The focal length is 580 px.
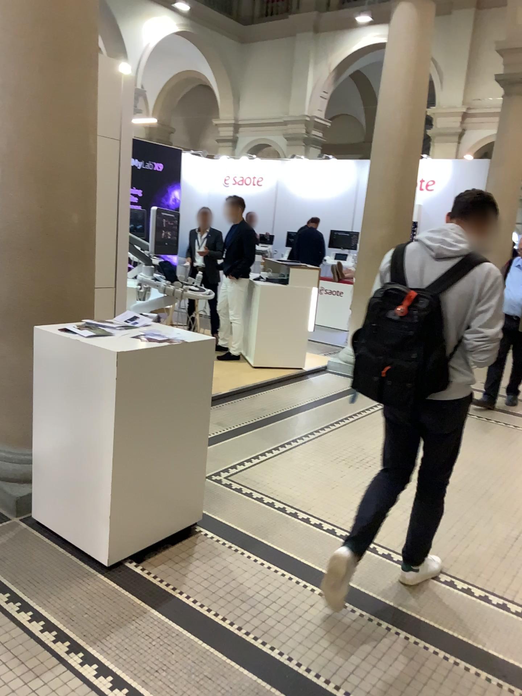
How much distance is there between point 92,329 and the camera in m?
2.75

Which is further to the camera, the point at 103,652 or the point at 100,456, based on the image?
the point at 100,456

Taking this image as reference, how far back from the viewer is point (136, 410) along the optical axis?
2.50 meters

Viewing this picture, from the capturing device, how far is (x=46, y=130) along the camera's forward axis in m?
2.79

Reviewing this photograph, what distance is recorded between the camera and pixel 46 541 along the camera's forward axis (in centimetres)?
274

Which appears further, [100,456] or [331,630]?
[100,456]

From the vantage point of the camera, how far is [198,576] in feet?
8.39

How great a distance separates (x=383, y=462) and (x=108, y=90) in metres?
2.56

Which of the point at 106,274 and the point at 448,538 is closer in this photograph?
the point at 448,538

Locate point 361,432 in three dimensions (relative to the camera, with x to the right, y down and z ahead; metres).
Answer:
(0.78, 0.68, 4.53)

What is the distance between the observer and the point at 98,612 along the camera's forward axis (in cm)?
228

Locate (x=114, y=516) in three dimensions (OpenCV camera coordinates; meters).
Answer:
(-0.64, 0.74, 2.52)

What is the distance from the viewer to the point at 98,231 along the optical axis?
3.88 m

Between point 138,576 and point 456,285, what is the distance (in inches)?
70.9

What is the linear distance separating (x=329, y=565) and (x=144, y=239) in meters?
3.12

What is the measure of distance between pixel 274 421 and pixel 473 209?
2.69 metres

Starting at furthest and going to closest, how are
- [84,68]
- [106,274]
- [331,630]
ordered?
[106,274], [84,68], [331,630]

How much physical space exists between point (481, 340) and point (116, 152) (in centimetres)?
282

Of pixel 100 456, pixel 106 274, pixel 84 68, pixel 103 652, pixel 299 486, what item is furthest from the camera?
pixel 106 274

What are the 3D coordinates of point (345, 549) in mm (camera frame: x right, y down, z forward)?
(352, 860, 2447)

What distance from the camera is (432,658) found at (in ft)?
7.21

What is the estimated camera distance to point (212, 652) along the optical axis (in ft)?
6.95

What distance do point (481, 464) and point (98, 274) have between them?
3.02 meters
